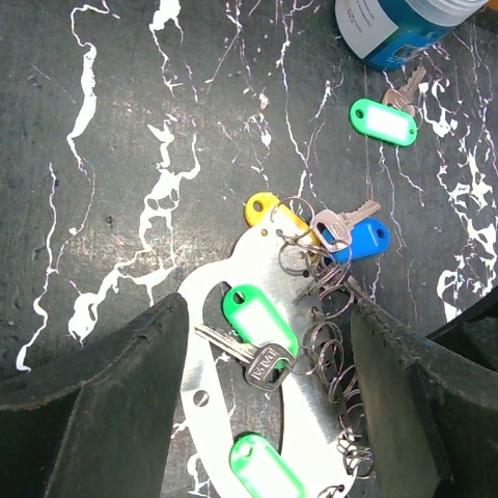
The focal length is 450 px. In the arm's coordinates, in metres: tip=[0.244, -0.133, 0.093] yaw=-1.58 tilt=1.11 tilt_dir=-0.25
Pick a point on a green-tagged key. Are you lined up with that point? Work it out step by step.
Green-tagged key: at (263, 472)
Where the gripper would land if it went straight down: (200, 315)
Error right in the picture: about 0.034 m
Error up in the picture: about -0.076 m
Picture right, in the arm's axes = (cos(yaw), sin(yaw)) = (cos(-1.58), sin(-1.58)) = (-0.009, -1.000)
Picture up, in the arm's axes = (-sin(yaw), cos(yaw)) = (1.000, -0.009)
Move = error right * picture right + error up * picture up = 0.034 * (-0.009, -1.000) + (-0.076) * (1.000, -0.009) = (-0.076, -0.033) m
Target = tip + move = (0.244, -0.133) + (-0.076, -0.033) = (0.168, -0.166) m
Distance to move = sqrt((-0.076)^2 + (-0.033)^2) = 0.083 m
Lined up (within 0.02 m)? 0.083 >= 0.02, so no
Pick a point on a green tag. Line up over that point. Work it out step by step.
Green tag: at (379, 121)
Where the gripper would land if it went straight down: (200, 315)
Error right in the picture: about 0.108 m
Error up in the picture: about 0.121 m
Picture right, in the arm's axes = (cos(yaw), sin(yaw)) = (cos(-1.58), sin(-1.58)) = (-0.009, -1.000)
Picture up, in the arm's axes = (-sin(yaw), cos(yaw)) = (1.000, -0.009)
Move = error right * picture right + error up * picture up = 0.108 * (-0.009, -1.000) + 0.121 * (1.000, -0.009) = (0.120, -0.109) m
Target = tip + move = (0.244, -0.133) + (0.120, -0.109) = (0.364, -0.242) m
Distance to move = sqrt(0.120^2 + (-0.109)^2) = 0.162 m
Lined up to begin with (within 0.02 m)? 0.162 >= 0.02, so no
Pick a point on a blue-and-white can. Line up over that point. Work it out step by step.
Blue-and-white can: at (388, 28)
Where the gripper would land if it went straight down: (200, 315)
Error right in the picture: about 0.095 m
Error up in the picture: about 0.163 m
Picture right, in the arm's axes = (cos(yaw), sin(yaw)) = (cos(-1.58), sin(-1.58)) = (-0.009, -1.000)
Picture up, in the arm's axes = (-sin(yaw), cos(yaw)) = (1.000, -0.009)
Move = error right * picture right + error up * picture up = 0.095 * (-0.009, -1.000) + 0.163 * (1.000, -0.009) = (0.162, -0.096) m
Target = tip + move = (0.244, -0.133) + (0.162, -0.096) = (0.406, -0.229) m
Distance to move = sqrt(0.162^2 + (-0.096)^2) = 0.188 m
Lined up to begin with (within 0.02 m)? 0.188 >= 0.02, so no
